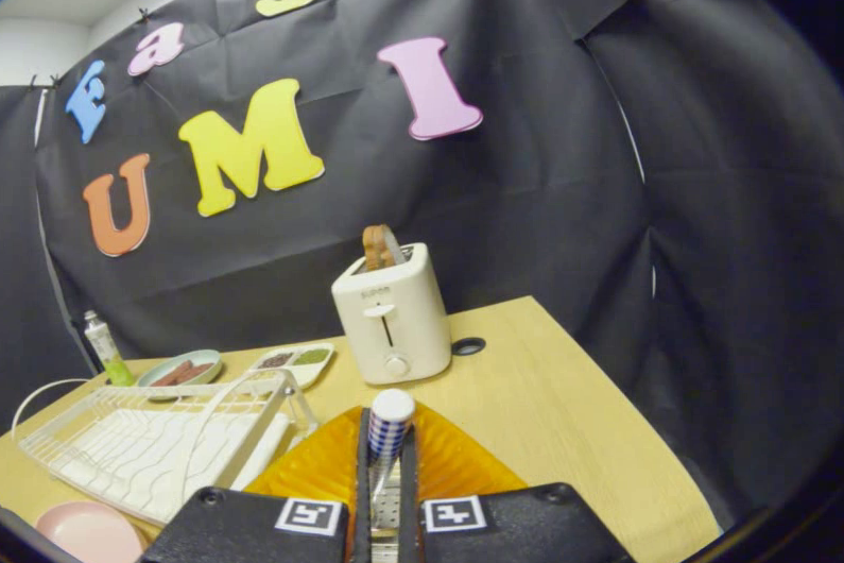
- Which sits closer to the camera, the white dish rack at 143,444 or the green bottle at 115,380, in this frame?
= white dish rack
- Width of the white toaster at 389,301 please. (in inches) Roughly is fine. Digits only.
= 5
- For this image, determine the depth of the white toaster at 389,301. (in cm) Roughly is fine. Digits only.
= 39
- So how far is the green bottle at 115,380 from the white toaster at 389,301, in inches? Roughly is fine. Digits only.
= 27
